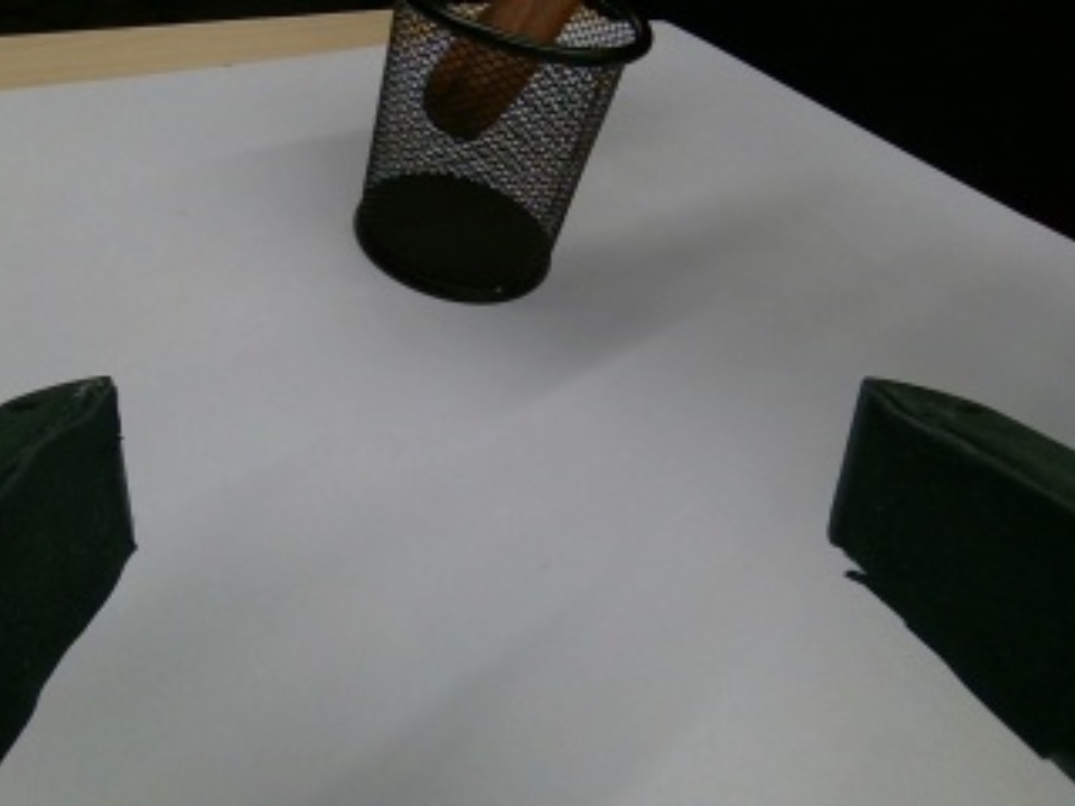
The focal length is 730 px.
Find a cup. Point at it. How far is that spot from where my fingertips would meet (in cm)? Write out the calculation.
Where the fingertips would meet: at (498, 416), depth: about 11.2 cm
Cup: at (478, 172), depth: about 24.4 cm
Ahead = object depth - fingertip depth = 24.4 - 11.2 = 13.2 cm
Right of the fingertips: about 0.5 cm
Down from the fingertips: about -7.9 cm
Total distance = sqrt(ahead^2 + right^2 + down^2) = sqrt(13.2^2 + 0.5^2 + (-7.9)^2) = 15.4 cm
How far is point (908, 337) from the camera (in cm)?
33.5
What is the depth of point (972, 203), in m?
0.463
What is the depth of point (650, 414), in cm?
25.9
